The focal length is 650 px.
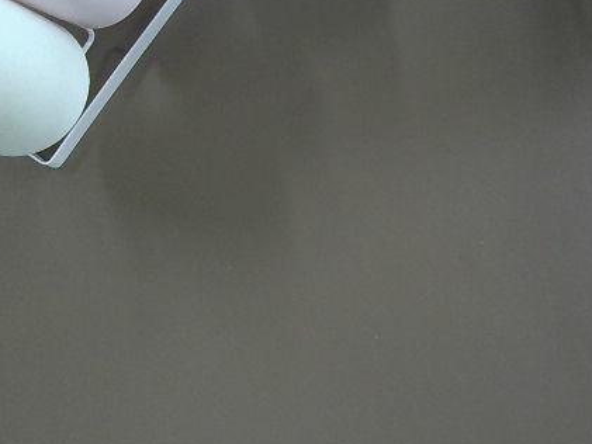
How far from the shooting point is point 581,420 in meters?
0.38

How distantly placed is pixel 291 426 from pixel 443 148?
193 mm

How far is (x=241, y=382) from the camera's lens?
40.4 cm

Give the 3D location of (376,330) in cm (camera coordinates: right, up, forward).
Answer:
(4.9, -6.6, 39.8)

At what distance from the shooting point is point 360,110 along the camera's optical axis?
410 millimetres

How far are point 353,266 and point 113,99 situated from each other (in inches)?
7.39

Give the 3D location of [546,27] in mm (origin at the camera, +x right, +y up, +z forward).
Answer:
(159, 124, 402)

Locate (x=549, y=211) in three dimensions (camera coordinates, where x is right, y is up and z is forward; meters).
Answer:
(0.155, 0.006, 0.393)

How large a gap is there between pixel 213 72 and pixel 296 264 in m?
0.14

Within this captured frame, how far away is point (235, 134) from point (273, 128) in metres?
0.02

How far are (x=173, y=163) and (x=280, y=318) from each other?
0.12 meters

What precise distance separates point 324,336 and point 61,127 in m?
0.19

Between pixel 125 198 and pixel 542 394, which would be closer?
pixel 542 394

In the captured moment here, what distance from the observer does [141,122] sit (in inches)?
16.67

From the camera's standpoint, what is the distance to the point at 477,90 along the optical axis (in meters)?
0.40

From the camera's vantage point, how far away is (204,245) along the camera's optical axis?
41.3 centimetres

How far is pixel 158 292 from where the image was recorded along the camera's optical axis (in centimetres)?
41.3

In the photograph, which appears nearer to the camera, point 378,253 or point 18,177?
point 378,253

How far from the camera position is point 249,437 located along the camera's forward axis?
40.0 cm

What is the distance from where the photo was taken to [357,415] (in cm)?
39.5
